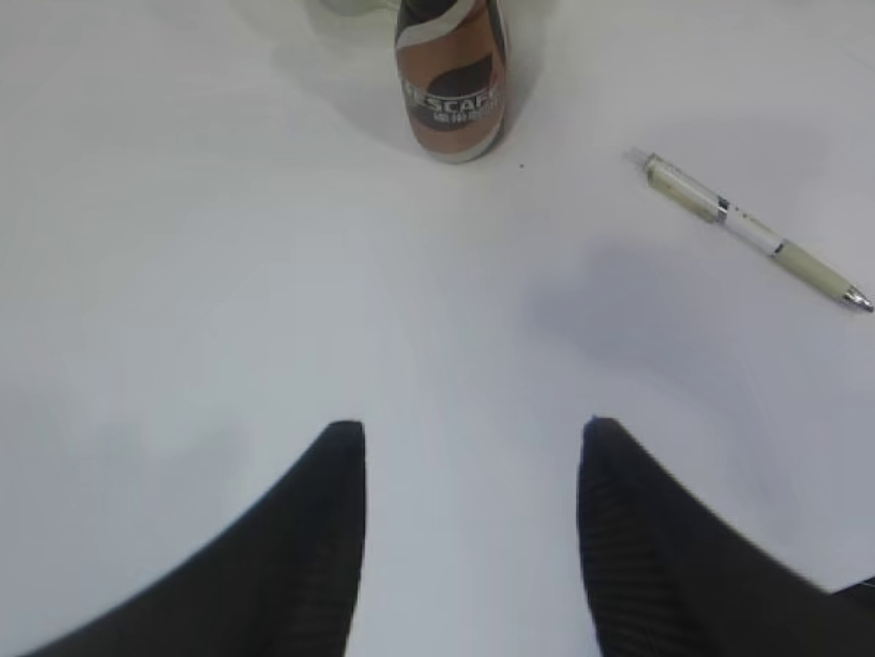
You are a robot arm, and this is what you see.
Verify: TCP axis passes within 0.044m of the beige pen at (664, 176). Return a boolean.
false

Report fingertip-to-coffee bottle at (449, 32) range. Answer in metres.
0.242m

The beige pen at (664, 176): how far in front of the fingers, along the direction the hand points in metres?
0.289m

